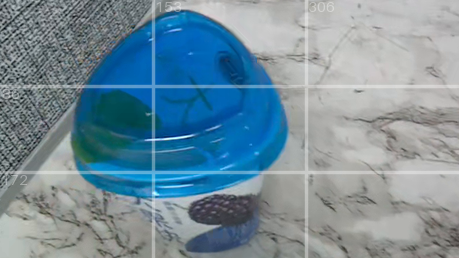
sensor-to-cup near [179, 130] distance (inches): 6.3
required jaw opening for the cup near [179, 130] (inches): 3.4
